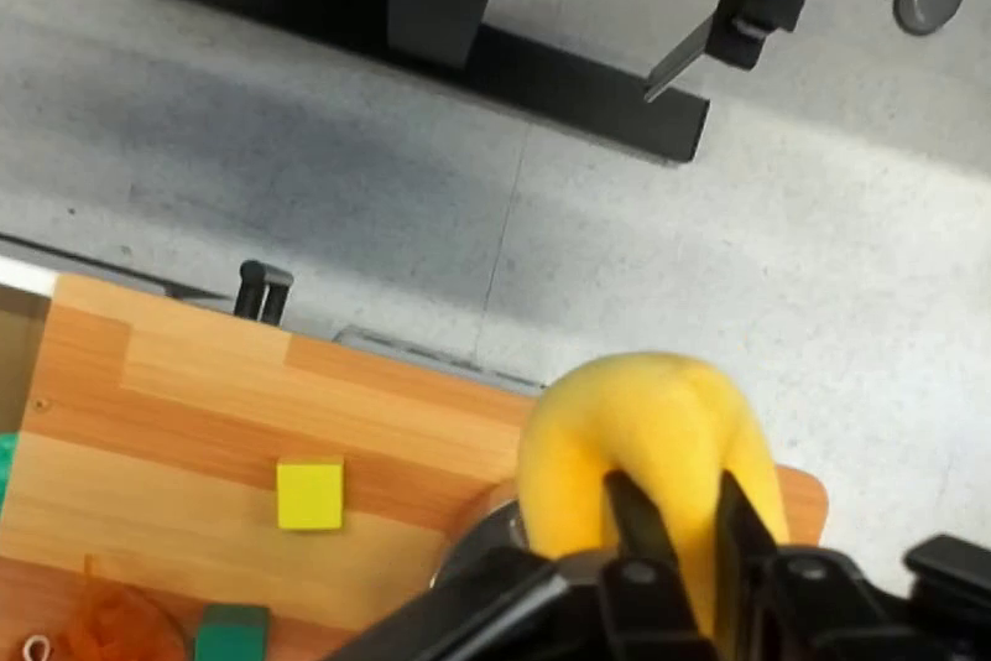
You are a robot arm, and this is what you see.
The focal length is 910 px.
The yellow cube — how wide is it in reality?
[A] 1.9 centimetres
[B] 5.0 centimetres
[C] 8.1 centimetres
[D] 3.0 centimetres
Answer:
D
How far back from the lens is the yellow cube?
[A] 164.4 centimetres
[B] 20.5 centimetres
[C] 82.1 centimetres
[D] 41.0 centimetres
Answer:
D
